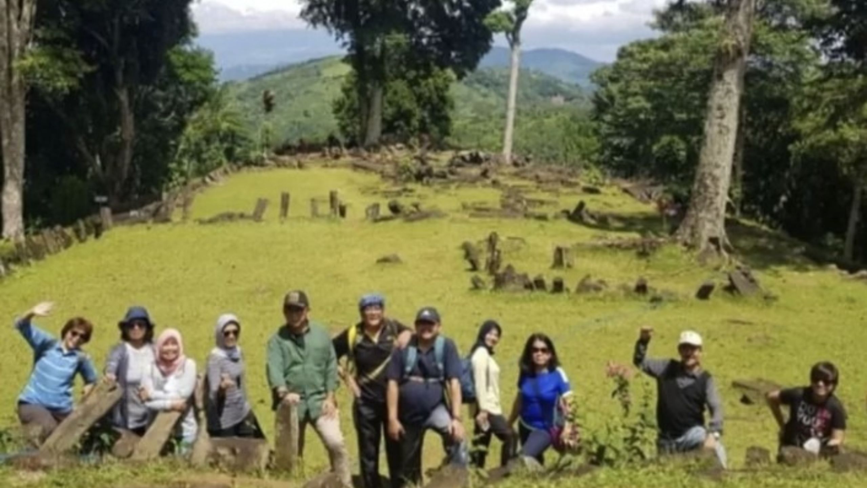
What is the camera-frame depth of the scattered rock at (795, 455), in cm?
818.0
